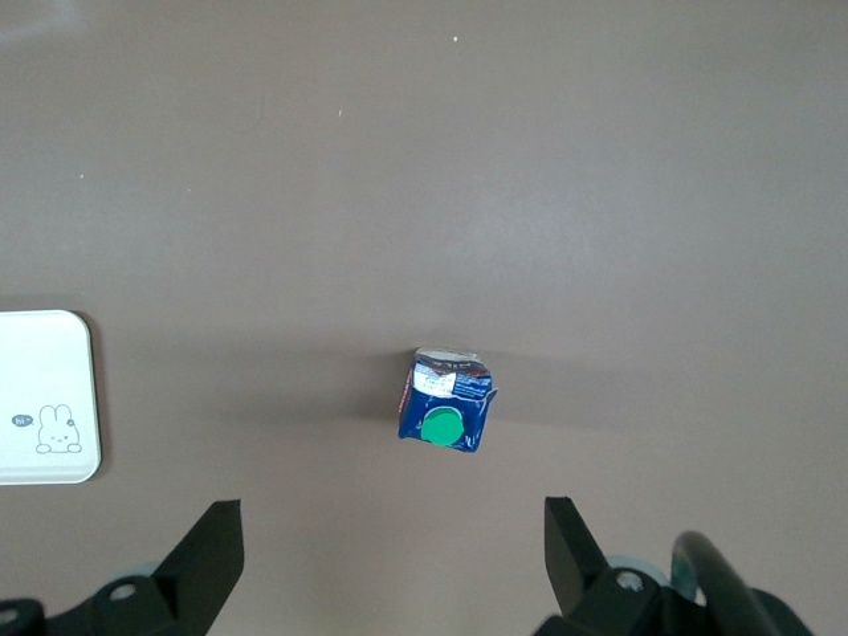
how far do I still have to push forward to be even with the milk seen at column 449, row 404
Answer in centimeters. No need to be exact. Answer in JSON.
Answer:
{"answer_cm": 25}
